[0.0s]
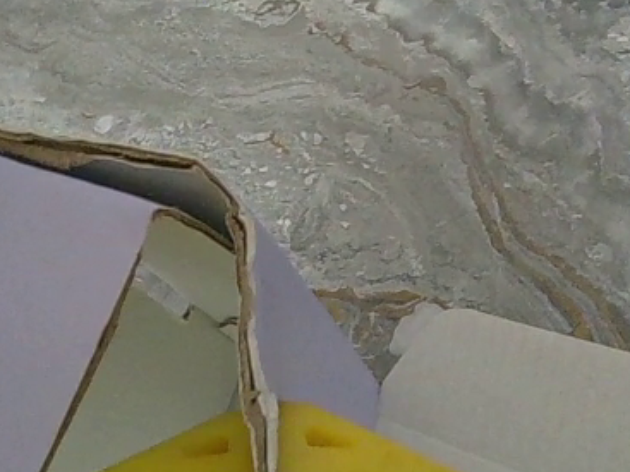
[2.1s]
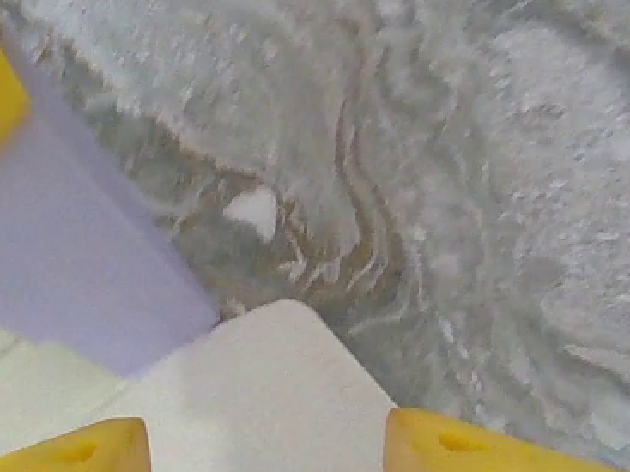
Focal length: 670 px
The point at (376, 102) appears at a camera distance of 25.4 centimeters.
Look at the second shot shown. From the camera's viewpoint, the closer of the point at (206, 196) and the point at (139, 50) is the point at (206, 196).
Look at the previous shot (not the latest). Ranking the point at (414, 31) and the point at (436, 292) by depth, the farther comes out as the point at (414, 31).
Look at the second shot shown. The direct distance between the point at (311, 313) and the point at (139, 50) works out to 14.5 centimeters.
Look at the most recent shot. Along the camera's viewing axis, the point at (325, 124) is 25.2 centimeters out.
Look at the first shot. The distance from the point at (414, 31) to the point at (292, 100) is 5.3 centimeters.
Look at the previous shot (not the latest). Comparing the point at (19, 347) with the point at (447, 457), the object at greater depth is the point at (447, 457).
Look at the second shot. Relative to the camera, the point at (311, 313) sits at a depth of 22.0 centimeters.
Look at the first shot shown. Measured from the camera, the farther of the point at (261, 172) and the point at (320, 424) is the point at (261, 172).
